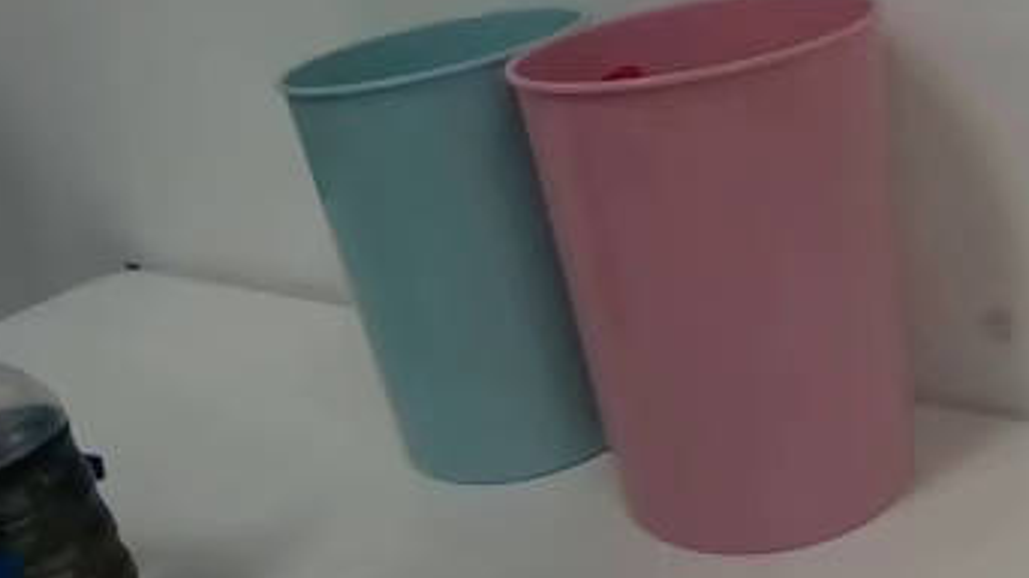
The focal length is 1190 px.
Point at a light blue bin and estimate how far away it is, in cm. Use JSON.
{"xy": [452, 248], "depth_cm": 57.2}
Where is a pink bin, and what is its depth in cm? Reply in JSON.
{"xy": [729, 263], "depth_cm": 47.1}
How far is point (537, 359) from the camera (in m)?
0.610
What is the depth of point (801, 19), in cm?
56.0
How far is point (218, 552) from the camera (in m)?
0.622
